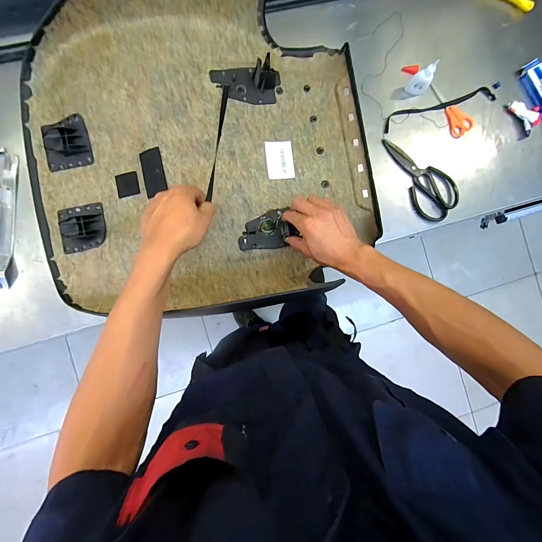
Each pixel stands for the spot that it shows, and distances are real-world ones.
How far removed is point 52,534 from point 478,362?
413mm

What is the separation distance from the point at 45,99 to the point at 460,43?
866mm

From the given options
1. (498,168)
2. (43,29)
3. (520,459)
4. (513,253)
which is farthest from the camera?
(513,253)

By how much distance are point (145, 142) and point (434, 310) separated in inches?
20.19

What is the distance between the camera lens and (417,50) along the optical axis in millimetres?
698

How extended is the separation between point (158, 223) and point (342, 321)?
4.189ft

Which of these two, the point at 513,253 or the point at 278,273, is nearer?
the point at 278,273

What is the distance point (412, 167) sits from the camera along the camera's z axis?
575 millimetres

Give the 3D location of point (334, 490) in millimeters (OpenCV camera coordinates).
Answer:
(48, 162, 211)

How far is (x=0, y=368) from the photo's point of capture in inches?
51.31

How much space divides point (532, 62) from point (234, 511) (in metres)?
0.921

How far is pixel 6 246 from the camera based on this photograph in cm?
52.0

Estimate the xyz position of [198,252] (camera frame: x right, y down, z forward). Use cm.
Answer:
(-12.0, -3.1, 50.0)

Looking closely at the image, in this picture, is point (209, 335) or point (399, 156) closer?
point (399, 156)

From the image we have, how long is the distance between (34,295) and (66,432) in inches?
13.70

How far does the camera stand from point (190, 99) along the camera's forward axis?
50.5 cm

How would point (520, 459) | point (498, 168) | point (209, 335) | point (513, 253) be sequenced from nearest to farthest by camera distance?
point (520, 459) < point (498, 168) < point (209, 335) < point (513, 253)

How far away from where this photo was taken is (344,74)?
0.526 metres

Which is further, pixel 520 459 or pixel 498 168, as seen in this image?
pixel 498 168

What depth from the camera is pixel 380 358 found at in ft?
4.838

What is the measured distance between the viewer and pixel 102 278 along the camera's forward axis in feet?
1.632

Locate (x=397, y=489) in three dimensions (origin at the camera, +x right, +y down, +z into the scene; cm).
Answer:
(8.1, 13.9, 17.9)

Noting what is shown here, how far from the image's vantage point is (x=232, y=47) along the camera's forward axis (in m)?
0.530
